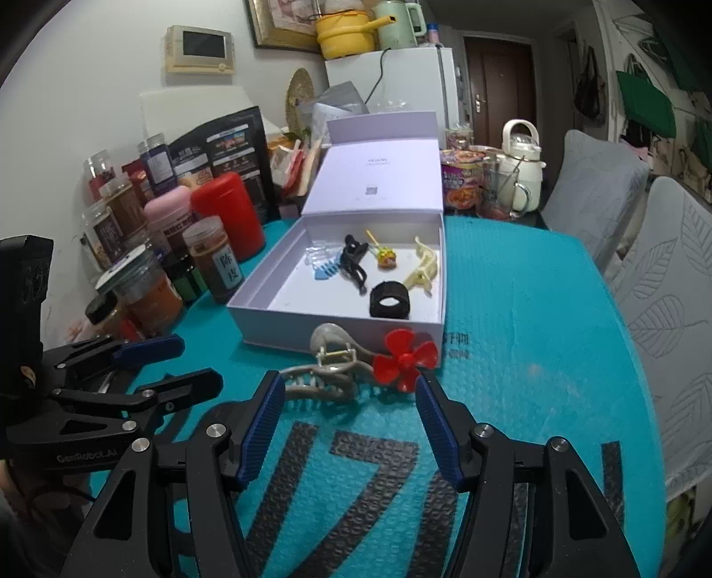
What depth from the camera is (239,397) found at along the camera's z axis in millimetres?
253

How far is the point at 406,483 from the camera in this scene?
0.559ft

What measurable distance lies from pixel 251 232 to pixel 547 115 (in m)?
3.719

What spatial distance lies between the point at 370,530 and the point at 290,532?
0.060m

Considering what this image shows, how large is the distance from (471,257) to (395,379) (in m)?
0.234

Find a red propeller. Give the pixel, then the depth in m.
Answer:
(404, 353), 0.214 m

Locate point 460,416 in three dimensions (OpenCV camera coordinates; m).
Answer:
(0.039, 0.039, 0.084)

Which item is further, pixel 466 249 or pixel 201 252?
pixel 466 249

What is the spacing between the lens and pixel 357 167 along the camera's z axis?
1.473ft

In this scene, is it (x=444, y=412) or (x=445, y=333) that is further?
(x=445, y=333)

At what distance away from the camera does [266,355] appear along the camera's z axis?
0.952ft

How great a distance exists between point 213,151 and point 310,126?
1.098 ft

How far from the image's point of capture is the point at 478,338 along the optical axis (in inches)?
10.27

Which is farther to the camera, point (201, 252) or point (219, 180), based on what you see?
point (219, 180)

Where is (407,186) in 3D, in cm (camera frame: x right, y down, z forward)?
(9.0, -18.4, 39.6)

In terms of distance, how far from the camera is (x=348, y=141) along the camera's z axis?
50.3cm

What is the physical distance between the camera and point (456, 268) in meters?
0.350

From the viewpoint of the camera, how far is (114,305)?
0.279 meters
